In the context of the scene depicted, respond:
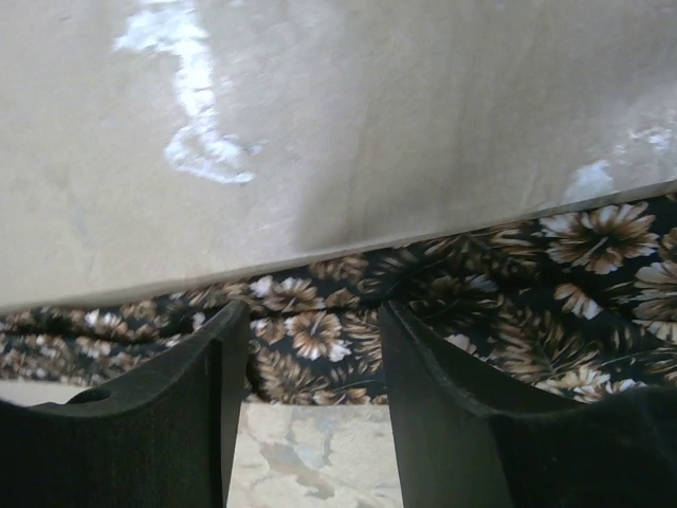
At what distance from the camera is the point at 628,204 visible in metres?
0.12

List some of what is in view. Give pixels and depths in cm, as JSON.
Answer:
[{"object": "cloth", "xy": [496, 275], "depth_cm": 13.8}]

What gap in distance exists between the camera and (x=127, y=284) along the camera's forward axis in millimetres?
202

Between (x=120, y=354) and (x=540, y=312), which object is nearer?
(x=540, y=312)

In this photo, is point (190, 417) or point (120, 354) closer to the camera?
point (190, 417)

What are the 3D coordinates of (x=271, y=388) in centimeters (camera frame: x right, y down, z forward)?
(-2.9, 5.8, 19.6)

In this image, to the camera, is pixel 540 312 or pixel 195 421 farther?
pixel 540 312

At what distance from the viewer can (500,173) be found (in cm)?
12.4

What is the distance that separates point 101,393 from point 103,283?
0.15m

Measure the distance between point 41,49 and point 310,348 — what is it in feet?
0.46

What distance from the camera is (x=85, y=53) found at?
14.5cm

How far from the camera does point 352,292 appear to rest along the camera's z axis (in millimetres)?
159

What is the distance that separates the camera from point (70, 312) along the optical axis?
0.751 ft

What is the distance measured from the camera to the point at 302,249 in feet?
0.52

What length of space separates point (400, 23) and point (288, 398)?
0.15 m

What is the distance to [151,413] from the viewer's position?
0.200 feet

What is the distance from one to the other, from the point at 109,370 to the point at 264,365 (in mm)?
100

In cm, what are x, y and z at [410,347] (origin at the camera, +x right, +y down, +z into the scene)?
(1.6, 2.1, 10.1)
